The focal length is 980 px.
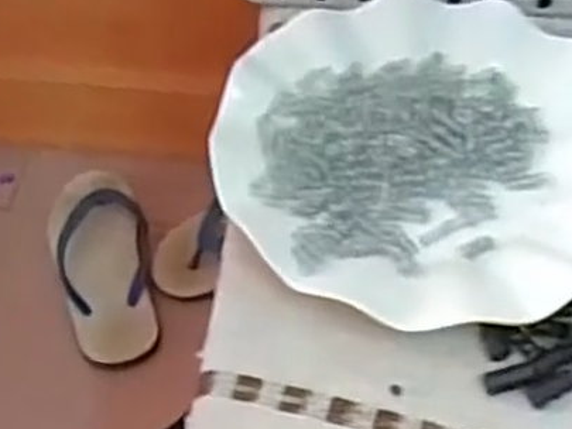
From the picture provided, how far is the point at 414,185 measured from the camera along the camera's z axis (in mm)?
421

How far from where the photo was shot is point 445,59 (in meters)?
0.463

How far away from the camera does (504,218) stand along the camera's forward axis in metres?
0.410

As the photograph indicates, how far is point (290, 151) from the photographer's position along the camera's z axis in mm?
425

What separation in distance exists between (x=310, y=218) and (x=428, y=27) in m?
0.129

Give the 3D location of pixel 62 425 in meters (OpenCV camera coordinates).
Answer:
(-0.206, 0.195, 0.910)

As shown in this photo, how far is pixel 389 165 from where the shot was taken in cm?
42.2

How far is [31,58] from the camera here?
960 mm

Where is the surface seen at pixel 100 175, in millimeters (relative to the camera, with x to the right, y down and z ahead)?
(-193, -41, 1030)

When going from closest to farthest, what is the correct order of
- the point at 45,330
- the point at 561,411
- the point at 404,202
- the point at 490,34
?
the point at 561,411
the point at 404,202
the point at 490,34
the point at 45,330

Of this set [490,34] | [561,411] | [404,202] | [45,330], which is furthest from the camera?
[45,330]

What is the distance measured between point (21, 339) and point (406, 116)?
60.6cm

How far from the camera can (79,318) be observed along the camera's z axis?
94.4 cm

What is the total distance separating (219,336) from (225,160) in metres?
0.076

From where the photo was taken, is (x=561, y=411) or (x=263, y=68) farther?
(x=263, y=68)

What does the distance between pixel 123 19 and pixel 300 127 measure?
0.560 metres

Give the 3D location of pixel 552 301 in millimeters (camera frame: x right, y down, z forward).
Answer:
(102, 33, 371)

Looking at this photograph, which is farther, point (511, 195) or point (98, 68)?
point (98, 68)

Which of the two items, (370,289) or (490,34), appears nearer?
(370,289)

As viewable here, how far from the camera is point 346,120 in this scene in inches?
17.15

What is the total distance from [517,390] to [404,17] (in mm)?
194

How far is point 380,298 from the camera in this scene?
37.6cm

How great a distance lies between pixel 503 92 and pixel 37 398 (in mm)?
612
